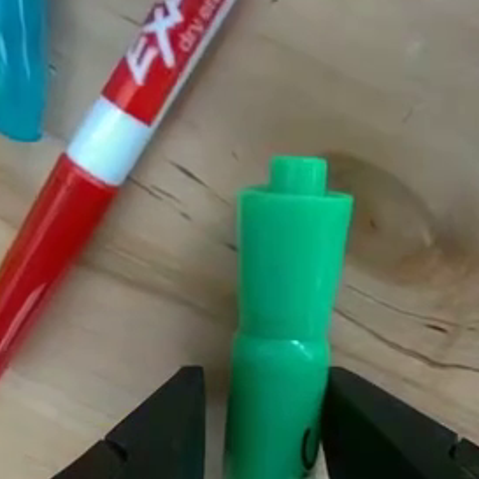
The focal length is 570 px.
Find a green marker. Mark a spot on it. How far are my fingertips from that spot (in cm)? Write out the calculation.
Where the fingertips would meet: at (272, 386), depth: about 10.9 cm
Green marker: at (293, 216), depth: about 8.6 cm
Forward = object depth - fingertip depth = 8.6 - 10.9 = -2.3 cm
Right of the fingertips: about 0.1 cm
Down from the fingertips: about -2.9 cm
Total distance = sqrt(forward^2 + right^2 + down^2) = sqrt((-2.3)^2 + 0.1^2 + (-2.9)^2) = 3.7 cm
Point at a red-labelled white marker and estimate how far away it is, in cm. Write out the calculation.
Location: (192, 9)
Opposite edges: (67, 152), (119, 184)
Size in pixels = sqrt((119 - 67)^2 + (184 - 152)^2) = 61 px
Actual size: about 1.0 cm
Depth = focal length * actual size / size in pixels = 570 * 1.0 / 61 = 9.3 cm
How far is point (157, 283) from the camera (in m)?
0.104
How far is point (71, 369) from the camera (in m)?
0.109
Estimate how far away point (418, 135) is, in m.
0.089
